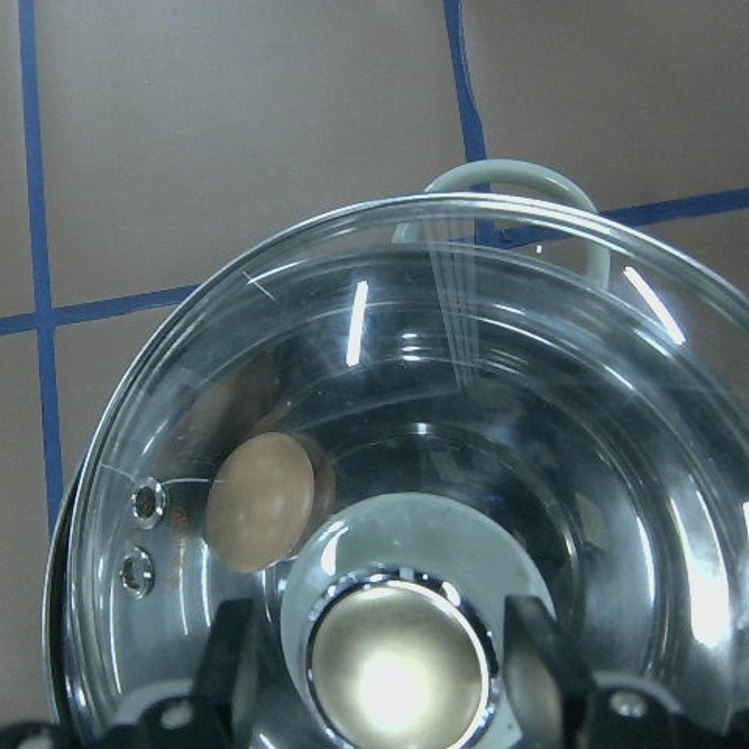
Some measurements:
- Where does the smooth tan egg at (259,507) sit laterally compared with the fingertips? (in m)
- 0.038 metres left
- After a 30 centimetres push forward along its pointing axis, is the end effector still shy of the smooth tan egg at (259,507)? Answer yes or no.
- No
